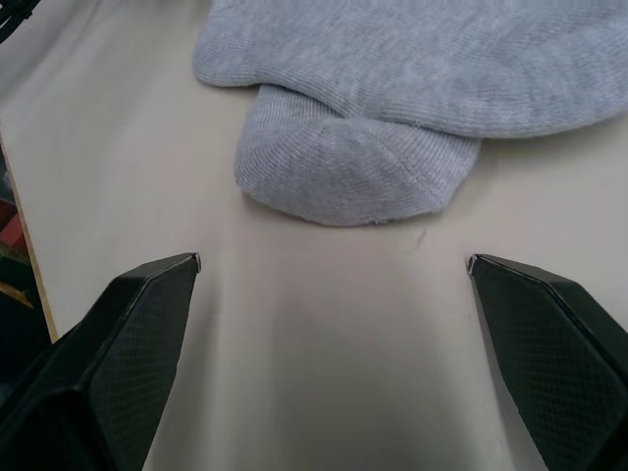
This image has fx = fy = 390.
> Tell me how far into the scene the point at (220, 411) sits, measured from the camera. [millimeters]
about 103 mm
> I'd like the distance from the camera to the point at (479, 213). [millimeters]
about 101 mm
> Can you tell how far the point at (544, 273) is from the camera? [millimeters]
about 79 mm
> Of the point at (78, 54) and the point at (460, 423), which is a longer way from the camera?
the point at (78, 54)
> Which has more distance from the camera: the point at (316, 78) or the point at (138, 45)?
the point at (138, 45)
